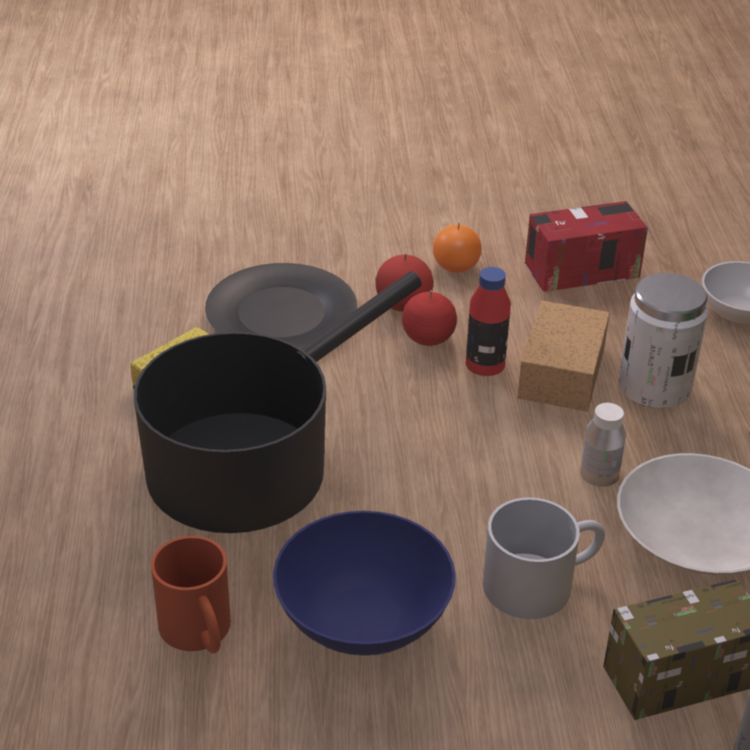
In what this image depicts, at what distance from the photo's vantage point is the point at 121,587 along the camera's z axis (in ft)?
4.541

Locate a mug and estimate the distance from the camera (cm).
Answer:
(196,606), 128.4 cm

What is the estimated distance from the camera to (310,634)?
127.2 cm

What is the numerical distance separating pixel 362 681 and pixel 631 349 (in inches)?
20.77

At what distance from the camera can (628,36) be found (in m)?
2.427

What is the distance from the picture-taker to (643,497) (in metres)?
1.480

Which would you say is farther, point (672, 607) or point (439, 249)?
point (439, 249)

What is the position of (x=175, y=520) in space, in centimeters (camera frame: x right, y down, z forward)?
(-20.9, 15.3, 146.0)

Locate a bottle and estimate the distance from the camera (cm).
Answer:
[604,446], 147.8 cm

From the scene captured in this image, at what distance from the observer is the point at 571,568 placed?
134.7 cm

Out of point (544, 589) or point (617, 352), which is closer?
point (544, 589)

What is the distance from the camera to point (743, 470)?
1488mm

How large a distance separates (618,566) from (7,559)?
0.620 meters

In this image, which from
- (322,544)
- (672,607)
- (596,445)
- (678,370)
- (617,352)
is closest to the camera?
(672,607)

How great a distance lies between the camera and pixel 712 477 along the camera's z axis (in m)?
1.500

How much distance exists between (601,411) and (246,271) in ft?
1.809

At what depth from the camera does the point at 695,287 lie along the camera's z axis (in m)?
1.571

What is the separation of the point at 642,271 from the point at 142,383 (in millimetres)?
721

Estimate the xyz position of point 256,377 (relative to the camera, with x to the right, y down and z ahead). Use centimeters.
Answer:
(-13.3, 0.3, 156.1)
